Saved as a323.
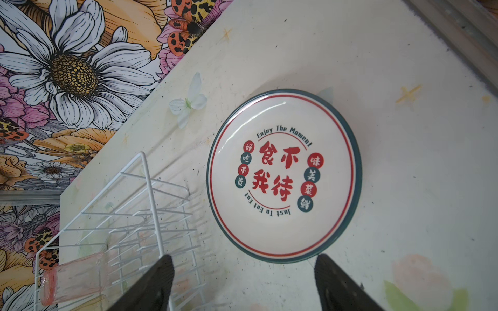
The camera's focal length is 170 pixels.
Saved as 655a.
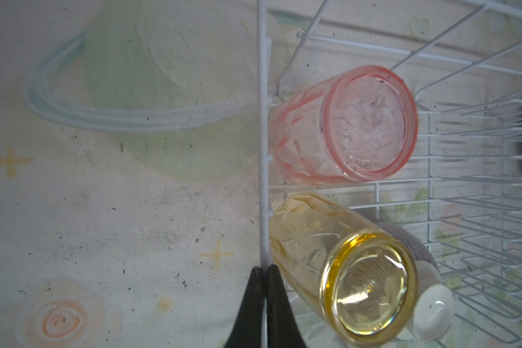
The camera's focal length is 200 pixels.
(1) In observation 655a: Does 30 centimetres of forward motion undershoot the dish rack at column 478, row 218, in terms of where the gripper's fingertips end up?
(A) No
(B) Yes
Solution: (A) No
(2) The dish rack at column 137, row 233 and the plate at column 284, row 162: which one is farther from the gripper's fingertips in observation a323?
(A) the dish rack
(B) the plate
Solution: (A) the dish rack
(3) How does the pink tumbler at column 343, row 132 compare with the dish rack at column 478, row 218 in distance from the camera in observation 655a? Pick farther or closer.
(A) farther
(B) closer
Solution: (B) closer
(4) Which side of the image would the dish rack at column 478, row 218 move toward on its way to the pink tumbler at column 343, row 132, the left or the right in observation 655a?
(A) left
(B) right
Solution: (A) left
